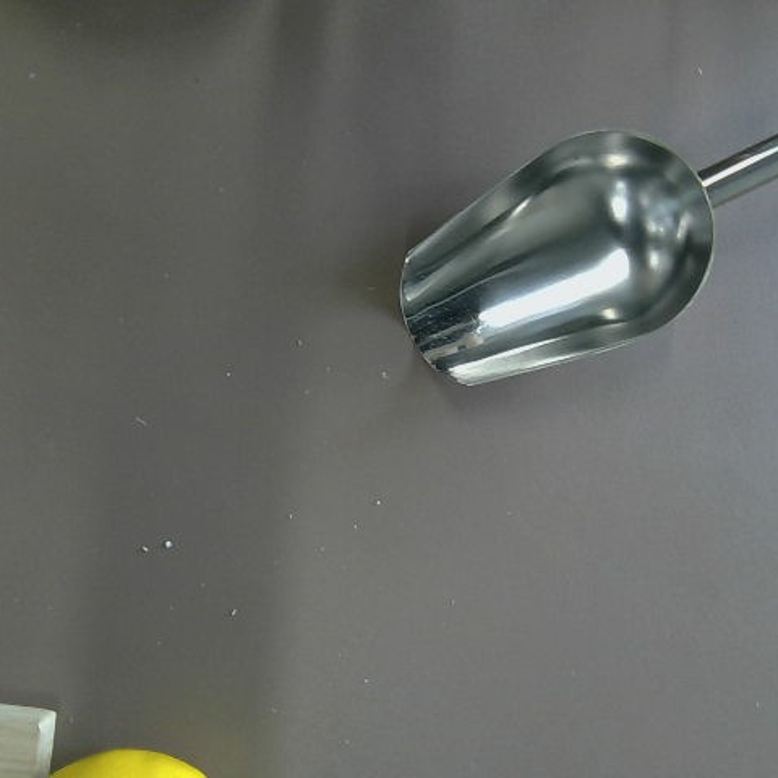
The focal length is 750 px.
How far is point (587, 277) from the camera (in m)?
0.35
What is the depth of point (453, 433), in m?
0.37
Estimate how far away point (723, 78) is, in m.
0.39
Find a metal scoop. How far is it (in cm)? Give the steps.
Pixel: (581, 255)
Edges: (595, 132), (700, 288)
Apparent size = sqrt((700 - 595)**2 + (288 - 132)**2) = 188 px
Actual size ~ 8.6 cm
Distance from the camera = focal length * actual size / apparent size = 750 * 8.6 / 188 = 34.3 cm
